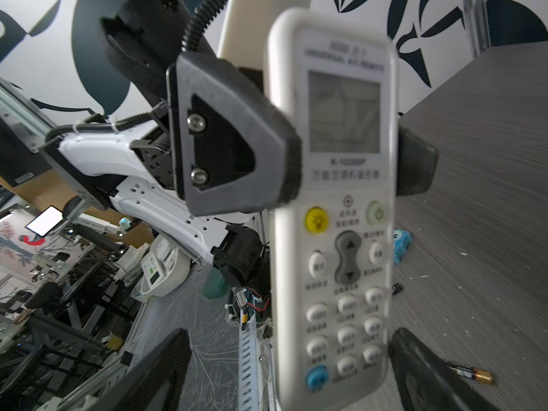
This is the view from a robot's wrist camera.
closer to TCP (the white remote control at (329, 62)/the blue owl toy at (402, 237)): The white remote control.
